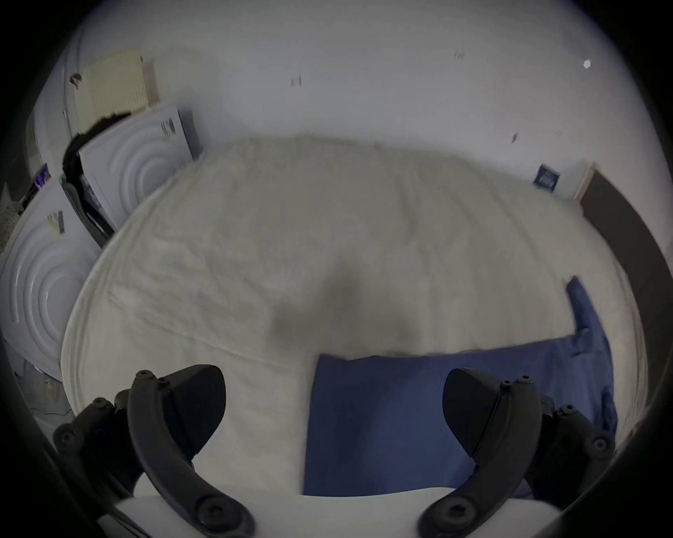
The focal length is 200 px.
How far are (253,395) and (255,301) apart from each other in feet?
0.362

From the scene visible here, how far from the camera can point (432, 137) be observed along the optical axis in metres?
0.653

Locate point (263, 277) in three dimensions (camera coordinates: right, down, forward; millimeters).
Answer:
(-95, 10, 249)

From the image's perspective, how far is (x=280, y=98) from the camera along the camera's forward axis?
2.056 feet

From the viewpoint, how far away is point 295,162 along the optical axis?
48.9cm

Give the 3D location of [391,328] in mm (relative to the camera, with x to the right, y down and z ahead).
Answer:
(60, 64, 208)

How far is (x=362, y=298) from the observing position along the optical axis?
23.1cm

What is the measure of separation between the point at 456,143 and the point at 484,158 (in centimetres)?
15.9

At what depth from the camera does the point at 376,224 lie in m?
0.317

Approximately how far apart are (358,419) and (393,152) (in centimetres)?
70.0

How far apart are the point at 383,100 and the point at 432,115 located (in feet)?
0.673

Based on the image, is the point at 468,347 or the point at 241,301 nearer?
the point at 468,347

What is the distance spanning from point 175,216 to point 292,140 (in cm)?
51.0

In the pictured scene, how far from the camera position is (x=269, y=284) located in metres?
0.243

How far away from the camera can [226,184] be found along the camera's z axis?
0.426 metres

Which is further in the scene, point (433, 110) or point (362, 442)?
point (433, 110)

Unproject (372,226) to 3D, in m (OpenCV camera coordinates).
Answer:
(0.057, -0.070, 0.313)

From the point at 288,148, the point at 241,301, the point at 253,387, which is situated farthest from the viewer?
the point at 288,148

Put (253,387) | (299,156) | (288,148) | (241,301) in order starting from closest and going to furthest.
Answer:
(253,387) < (241,301) < (299,156) < (288,148)

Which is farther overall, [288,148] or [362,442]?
[288,148]

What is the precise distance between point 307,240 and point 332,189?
157mm

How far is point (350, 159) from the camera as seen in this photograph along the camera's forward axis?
0.502 metres

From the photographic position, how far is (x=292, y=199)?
0.365 m
